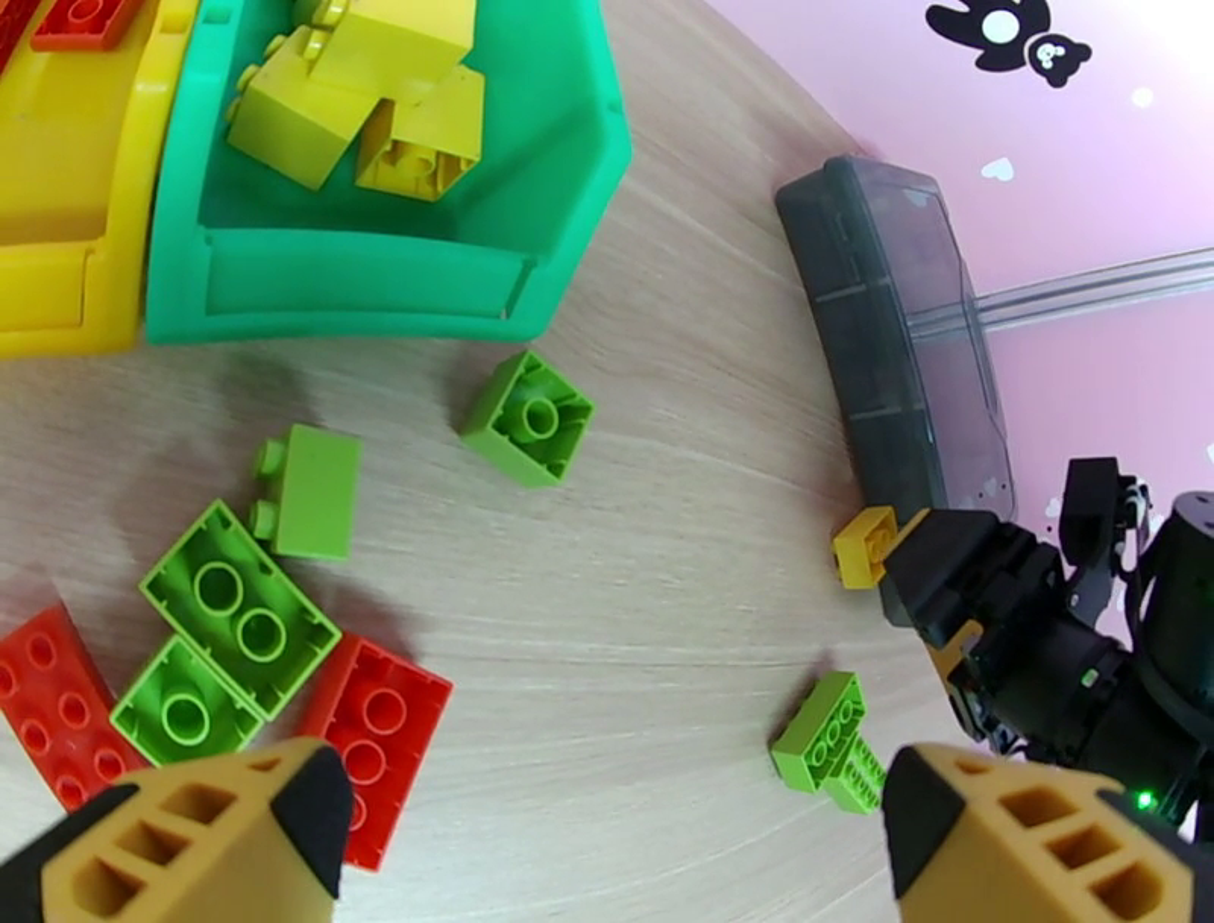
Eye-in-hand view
How wide do my fingers need to spread to hold the green brick seen at 528,421? (Unit: millimetres)
Answer: 35 millimeters
So how far away from us is the green brick seen at 528,421 in this picture? (Unit: millimetres)
Answer: 208 millimeters
how far away is the green container seen at 258,254 from the camera in this shot
(Unit: millimetres)
Answer: 122 millimeters
